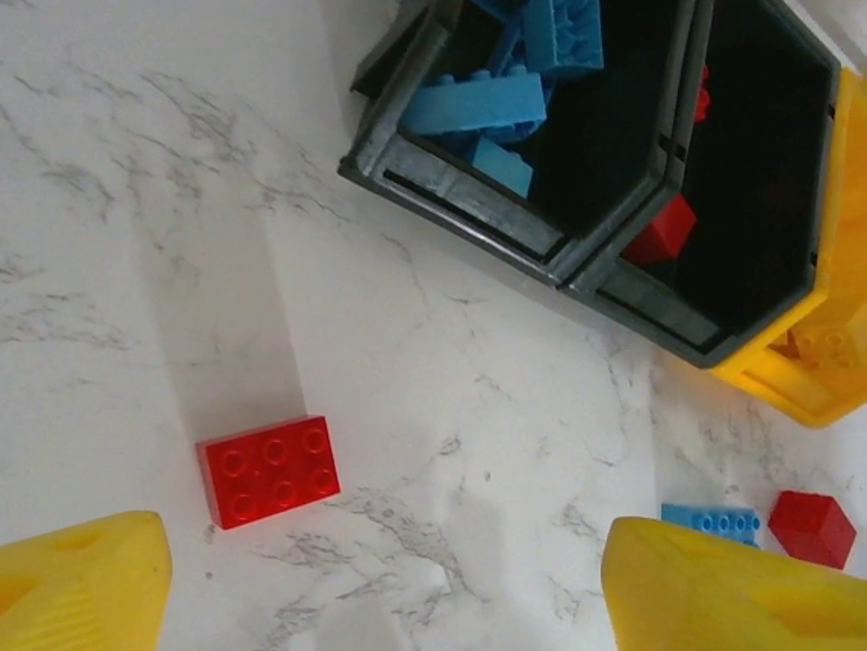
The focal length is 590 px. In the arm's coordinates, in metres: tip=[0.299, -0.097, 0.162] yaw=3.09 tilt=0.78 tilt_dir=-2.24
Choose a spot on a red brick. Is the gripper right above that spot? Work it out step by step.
Red brick: at (811, 527)
Going straight down, the gripper lands at: (193, 469)
Offset right in the image ≈ 0.384 m
Offset up in the image ≈ -0.047 m
Image right, in the arm's axes = (cos(yaw), sin(yaw)) = (cos(3.09), sin(3.09)) = (-0.999, 0.052)
Image up, in the arm's axes = (-sin(yaw), cos(yaw)) = (-0.052, -0.999)
Move = offset right × image right + offset up × image up = 0.384 × (-0.999, 0.052) + (-0.047) × (-0.052, -0.999) = (-0.381, 0.067) m
Goal = tip + move = (0.299, -0.097) + (-0.381, 0.067) = (-0.082, -0.030) m
Length of the move = √((-0.381)² + 0.067²) = 0.387 m
Lined up (within 0.02 m)? 0.387 ≥ 0.02, so no
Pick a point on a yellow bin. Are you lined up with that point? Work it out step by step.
Yellow bin: at (814, 373)
Going straight down, the gripper lands at: (193, 469)
Offset right in the image ≈ 0.364 m
Offset up in the image ≈ 0.051 m
Image right, in the arm's axes = (cos(yaw), sin(yaw)) = (cos(3.09), sin(3.09)) = (-0.999, 0.052)
Image up, in the arm's axes = (-sin(yaw), cos(yaw)) = (-0.052, -0.999)
Move = offset right × image right + offset up × image up = 0.364 × (-0.999, 0.052) + 0.051 × (-0.052, -0.999) = (-0.366, -0.032) m
Goal = tip + move = (0.299, -0.097) + (-0.366, -0.032) = (-0.067, -0.129) m
Length of the move = √((-0.366)² + (-0.032)²) = 0.367 m
Lined up (within 0.02 m)? 0.367 ≥ 0.02, so no
